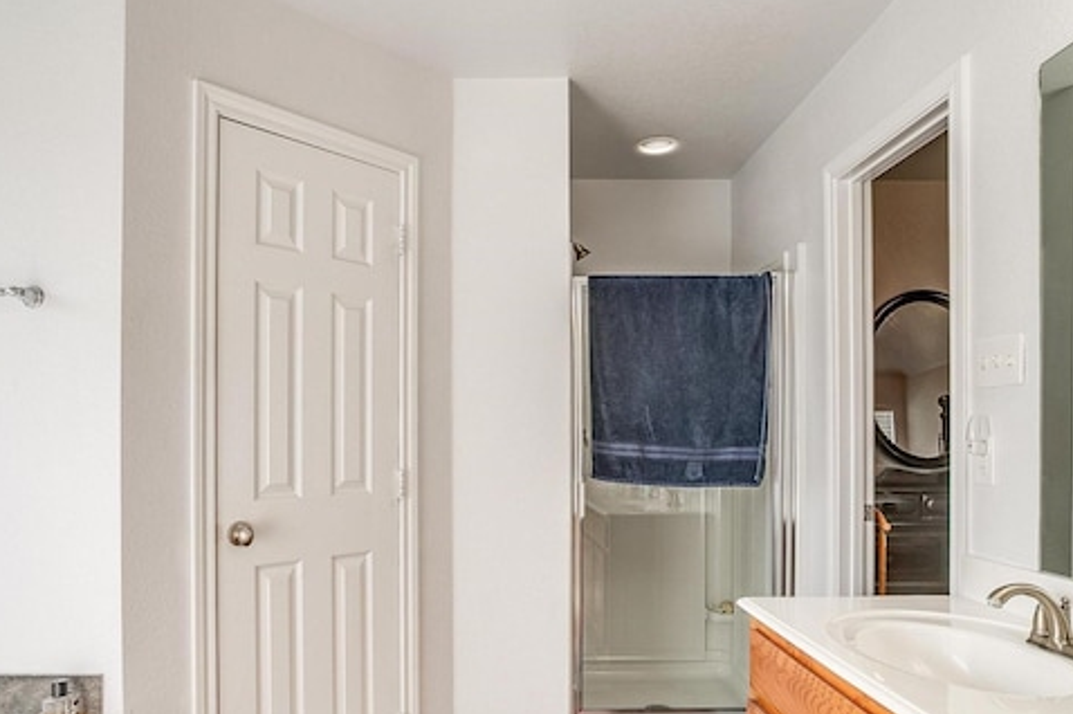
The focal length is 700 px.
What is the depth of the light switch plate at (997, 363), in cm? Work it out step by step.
Endpoints: (1000, 334), (1000, 386)
Actual size ≈ 11.2 cm
Size in the image = 386 - 334 = 52 px
Distance from the camera = focal length × actual size / size in the image = 700 × 11.2 / 52 = 150.8 cm
